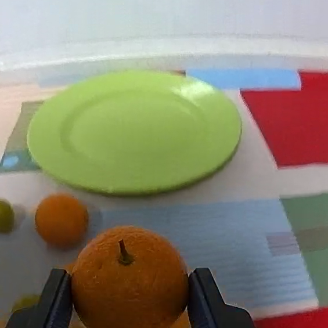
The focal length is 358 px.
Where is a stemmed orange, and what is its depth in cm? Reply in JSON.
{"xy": [129, 283], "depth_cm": 10.1}
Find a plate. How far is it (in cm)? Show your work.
Location: (134, 132)
Edge pixels: (27, 132), (241, 132)
Size in the image = 241 - 27 = 214 px
True size ≈ 21.5 cm
Depth = focal length · true size / size in the image = 358 · 21.5 / 214 = 36.0 cm
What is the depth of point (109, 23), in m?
0.415
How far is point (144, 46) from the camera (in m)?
0.432
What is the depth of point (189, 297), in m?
0.108
